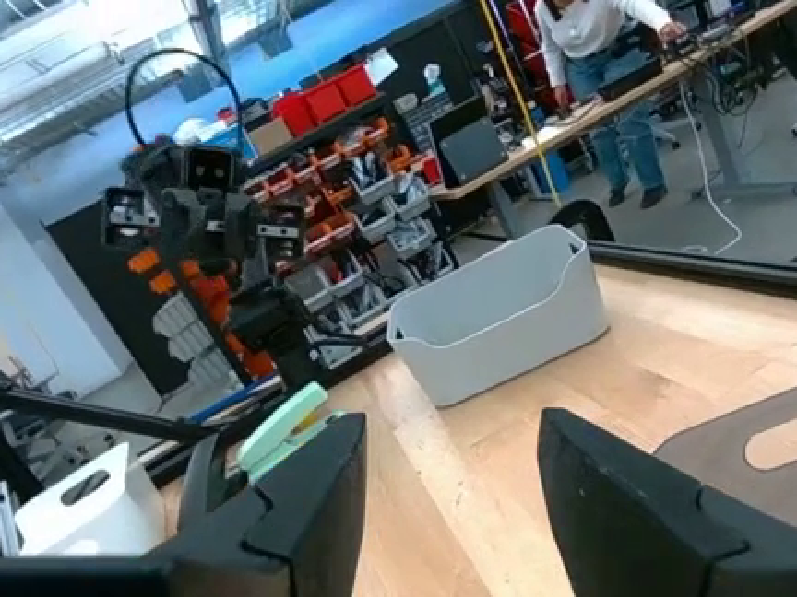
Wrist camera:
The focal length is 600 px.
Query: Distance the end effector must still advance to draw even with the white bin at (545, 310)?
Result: Along the gripper's pointing direction, the white bin at (545, 310) lies ahead of the fingertips by 39.0 centimeters.
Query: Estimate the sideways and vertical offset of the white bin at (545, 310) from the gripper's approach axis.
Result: In the gripper's own frame, pointing the fingers straight at the white bin at (545, 310) calls for a shift of 11.8 centimeters to the right and 10.6 centimeters down.
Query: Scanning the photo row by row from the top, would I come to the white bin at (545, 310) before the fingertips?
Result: Yes.
